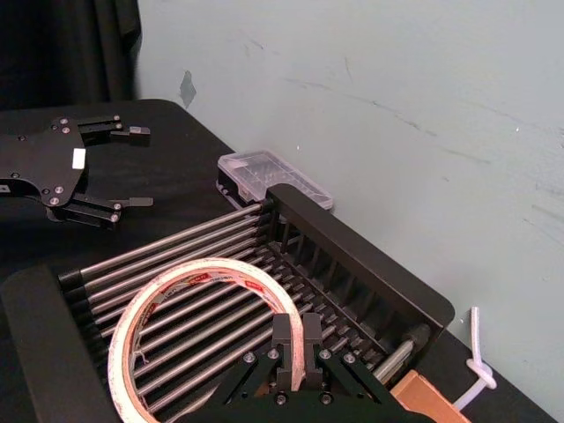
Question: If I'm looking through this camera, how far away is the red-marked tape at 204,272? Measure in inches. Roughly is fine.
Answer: about 8 inches

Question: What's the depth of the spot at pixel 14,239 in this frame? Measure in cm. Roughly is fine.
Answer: about 38 centimeters

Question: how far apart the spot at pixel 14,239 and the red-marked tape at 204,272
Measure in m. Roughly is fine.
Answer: about 0.31 meters

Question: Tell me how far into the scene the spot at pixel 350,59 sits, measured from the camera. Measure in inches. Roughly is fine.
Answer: about 15 inches

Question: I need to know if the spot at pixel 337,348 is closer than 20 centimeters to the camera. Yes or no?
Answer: no

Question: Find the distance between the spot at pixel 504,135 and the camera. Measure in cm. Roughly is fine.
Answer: about 28 centimeters

